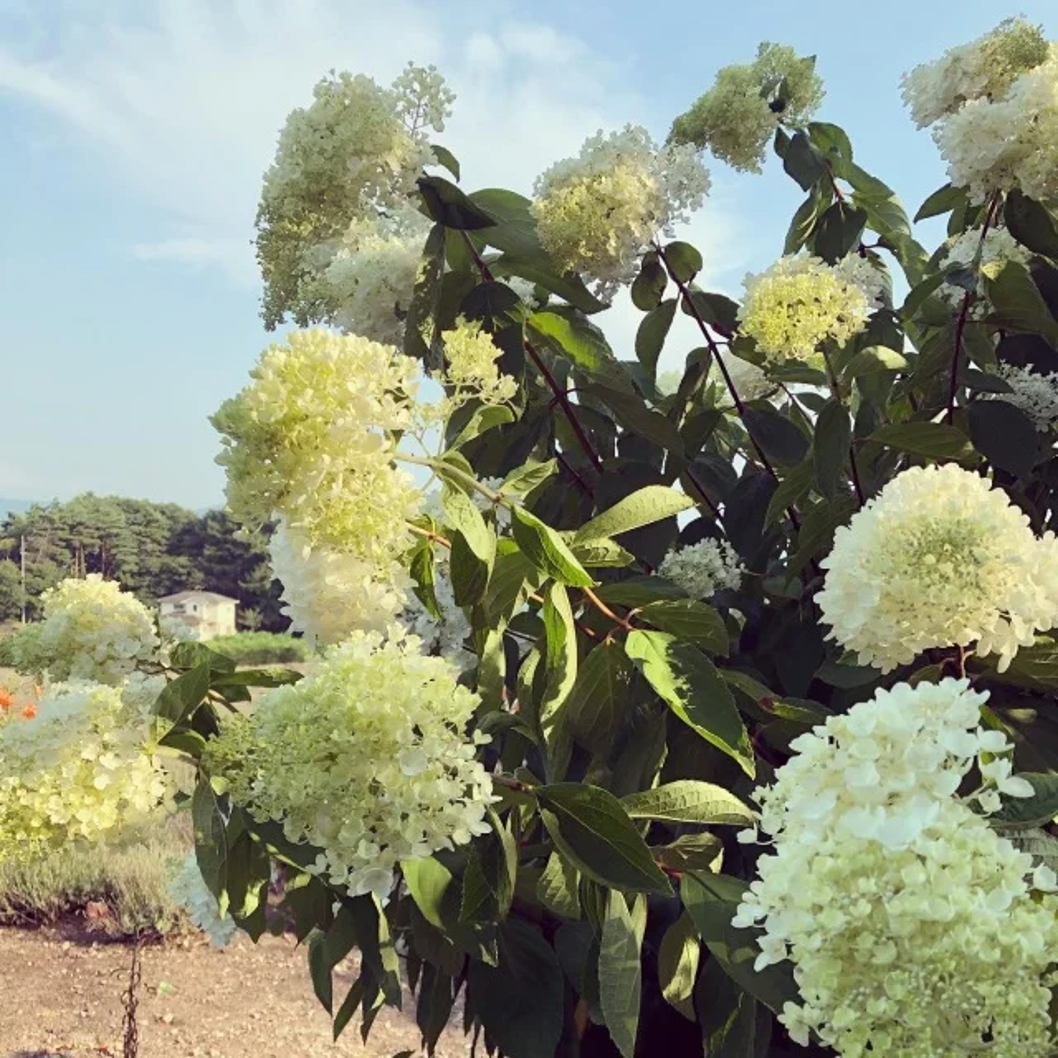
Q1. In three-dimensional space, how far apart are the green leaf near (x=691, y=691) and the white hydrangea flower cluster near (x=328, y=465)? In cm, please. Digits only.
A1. 27.0

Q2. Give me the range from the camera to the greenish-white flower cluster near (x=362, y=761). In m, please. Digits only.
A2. 1.049

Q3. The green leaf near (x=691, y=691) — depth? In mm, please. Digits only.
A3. 1063

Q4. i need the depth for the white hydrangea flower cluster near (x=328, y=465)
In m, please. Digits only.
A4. 1.055

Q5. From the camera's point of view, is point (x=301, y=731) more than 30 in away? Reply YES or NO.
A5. YES

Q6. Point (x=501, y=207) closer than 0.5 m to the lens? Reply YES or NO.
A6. NO

